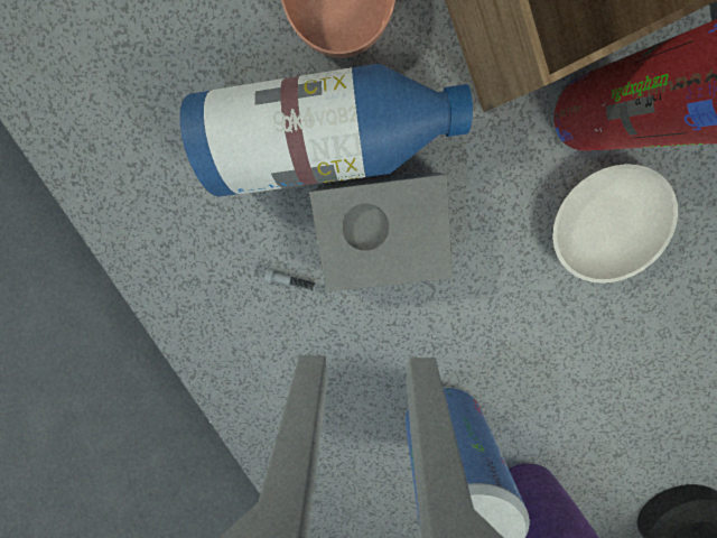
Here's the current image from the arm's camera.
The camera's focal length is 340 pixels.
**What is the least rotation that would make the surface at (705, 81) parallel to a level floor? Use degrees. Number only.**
90

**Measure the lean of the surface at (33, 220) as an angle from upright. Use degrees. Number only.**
0

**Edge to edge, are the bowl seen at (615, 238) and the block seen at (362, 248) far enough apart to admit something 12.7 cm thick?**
no

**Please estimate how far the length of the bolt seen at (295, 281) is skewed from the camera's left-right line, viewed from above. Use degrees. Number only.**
14

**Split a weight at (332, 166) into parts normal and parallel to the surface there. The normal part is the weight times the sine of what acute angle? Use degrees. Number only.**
44

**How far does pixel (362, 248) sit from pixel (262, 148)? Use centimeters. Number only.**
9.6

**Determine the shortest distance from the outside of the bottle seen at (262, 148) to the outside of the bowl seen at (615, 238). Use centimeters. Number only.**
9.2

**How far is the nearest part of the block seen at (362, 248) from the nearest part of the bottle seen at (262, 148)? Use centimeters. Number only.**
0.4

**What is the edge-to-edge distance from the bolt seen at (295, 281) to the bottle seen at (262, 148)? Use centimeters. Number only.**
6.8

